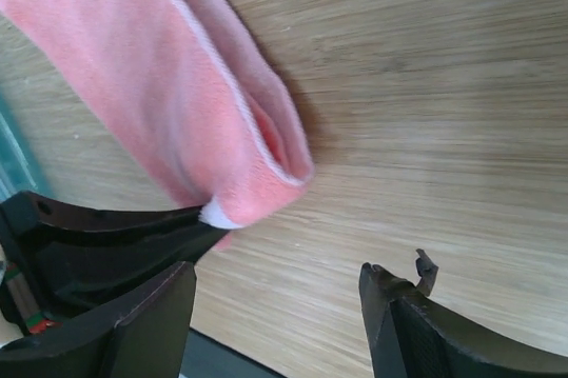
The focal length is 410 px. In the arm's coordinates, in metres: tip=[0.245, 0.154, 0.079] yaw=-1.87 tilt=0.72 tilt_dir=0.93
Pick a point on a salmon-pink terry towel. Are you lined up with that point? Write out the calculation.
Salmon-pink terry towel: at (148, 42)
Where the gripper would land if lowered vertically: (371, 190)
Gap right in the picture: about -0.129 m
Gap up in the picture: about 0.047 m
Picture right, in the arm's axes = (cos(yaw), sin(yaw)) = (cos(-1.87), sin(-1.87)) = (-0.295, -0.956)
Picture up, in the arm's axes = (-sin(yaw), cos(yaw)) = (0.956, -0.295)
Move = gap right * picture right + gap up * picture up = -0.129 * (-0.295, -0.956) + 0.047 * (0.956, -0.295) = (0.083, 0.109) m
Goal = tip + move = (0.245, 0.154) + (0.083, 0.109) = (0.328, 0.263) m
Distance to move = sqrt(0.083^2 + 0.109^2) = 0.137 m
Lined up (within 0.02 m)? 0.137 >= 0.02, so no
